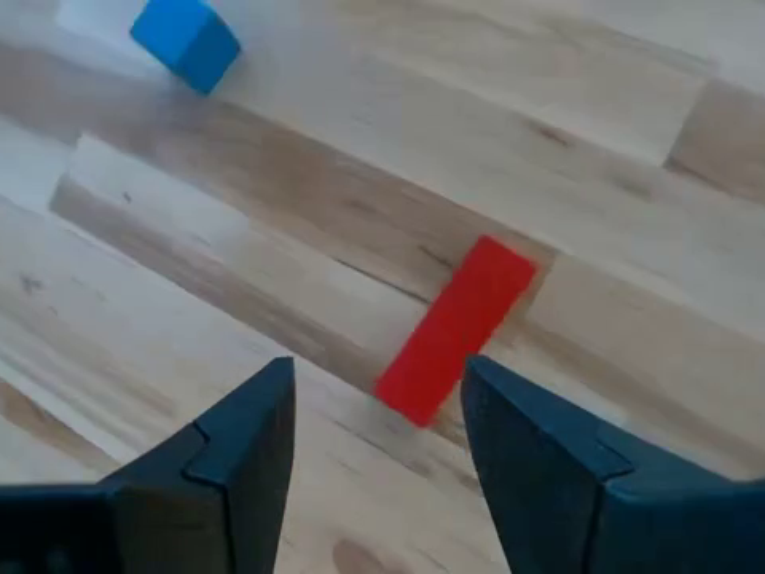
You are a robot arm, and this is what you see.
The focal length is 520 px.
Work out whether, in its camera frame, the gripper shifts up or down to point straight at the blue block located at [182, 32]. up
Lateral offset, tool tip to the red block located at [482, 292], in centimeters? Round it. right by 5 centimeters
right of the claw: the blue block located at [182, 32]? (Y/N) N
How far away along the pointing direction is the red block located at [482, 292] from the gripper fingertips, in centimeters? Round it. 9 centimeters
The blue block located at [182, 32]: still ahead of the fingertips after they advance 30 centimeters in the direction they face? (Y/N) N
